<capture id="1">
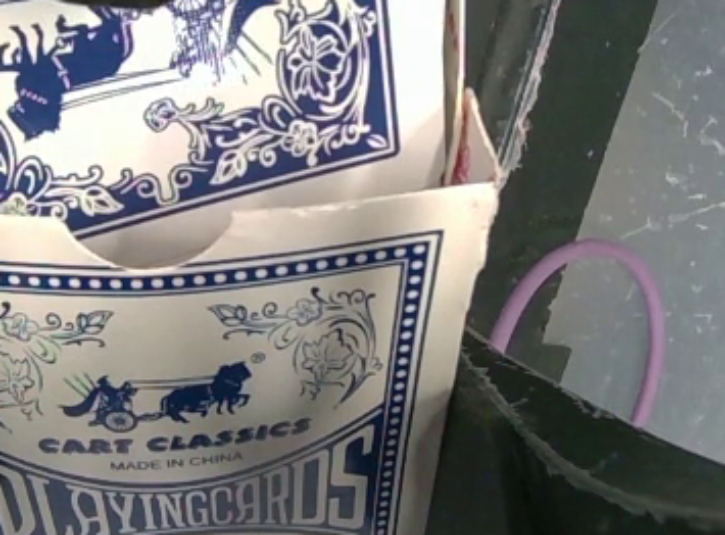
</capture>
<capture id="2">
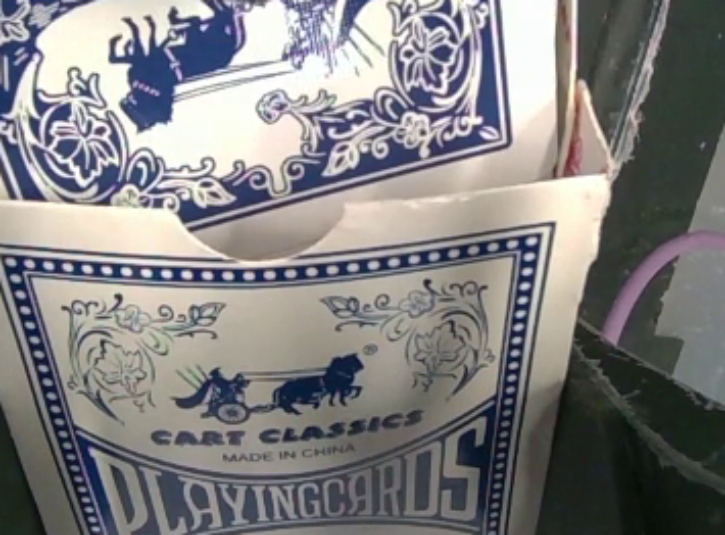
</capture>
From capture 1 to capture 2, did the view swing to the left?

yes

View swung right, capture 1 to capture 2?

no

